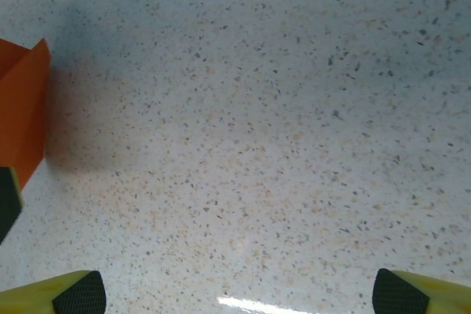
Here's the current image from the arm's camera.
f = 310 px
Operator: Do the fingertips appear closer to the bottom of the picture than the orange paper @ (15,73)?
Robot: Yes.
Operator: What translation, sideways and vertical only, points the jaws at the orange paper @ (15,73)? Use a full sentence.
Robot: The planar move that aligns the end effector with the orange paper is 19.0 cm left and 3.2 cm up.
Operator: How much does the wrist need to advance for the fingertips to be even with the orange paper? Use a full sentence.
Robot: For the fingertips to be even with the orange paper, the arm must advance 20.2 cm.
